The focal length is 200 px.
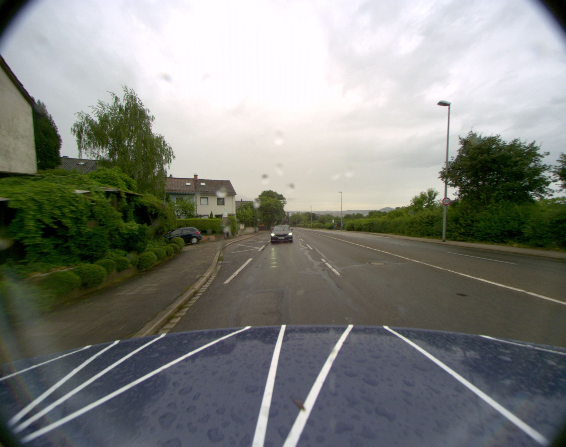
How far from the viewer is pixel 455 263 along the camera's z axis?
7756mm

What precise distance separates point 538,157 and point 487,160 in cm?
275

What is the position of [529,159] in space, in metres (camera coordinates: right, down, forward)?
(14.75, -3.95, 11.94)

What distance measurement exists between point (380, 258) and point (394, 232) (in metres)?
22.4

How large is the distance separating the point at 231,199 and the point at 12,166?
2490 centimetres

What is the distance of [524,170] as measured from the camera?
474 inches

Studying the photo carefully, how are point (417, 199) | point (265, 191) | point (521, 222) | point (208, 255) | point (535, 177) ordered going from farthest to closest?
point (265, 191), point (417, 199), point (535, 177), point (521, 222), point (208, 255)

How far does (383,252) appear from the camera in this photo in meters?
10.8

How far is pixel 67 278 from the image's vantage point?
4309 mm

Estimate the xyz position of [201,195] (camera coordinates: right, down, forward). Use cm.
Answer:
(-1277, -472, 3088)

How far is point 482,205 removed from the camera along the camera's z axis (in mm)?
15756

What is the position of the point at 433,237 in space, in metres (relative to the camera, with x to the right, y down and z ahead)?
(13.80, 1.06, 18.36)

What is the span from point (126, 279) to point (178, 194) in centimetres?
2695

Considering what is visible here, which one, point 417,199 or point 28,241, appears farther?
point 417,199

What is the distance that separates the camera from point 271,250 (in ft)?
41.8

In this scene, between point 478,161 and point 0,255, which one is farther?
point 478,161

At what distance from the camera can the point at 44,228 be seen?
3.90 metres

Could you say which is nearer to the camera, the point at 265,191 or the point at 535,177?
the point at 535,177

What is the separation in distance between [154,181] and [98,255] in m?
19.6

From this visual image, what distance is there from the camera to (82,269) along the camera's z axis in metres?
4.64

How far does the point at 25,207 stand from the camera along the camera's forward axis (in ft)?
12.0

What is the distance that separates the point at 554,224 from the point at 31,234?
18751mm

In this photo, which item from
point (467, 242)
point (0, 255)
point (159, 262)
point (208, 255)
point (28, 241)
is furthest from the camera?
point (467, 242)
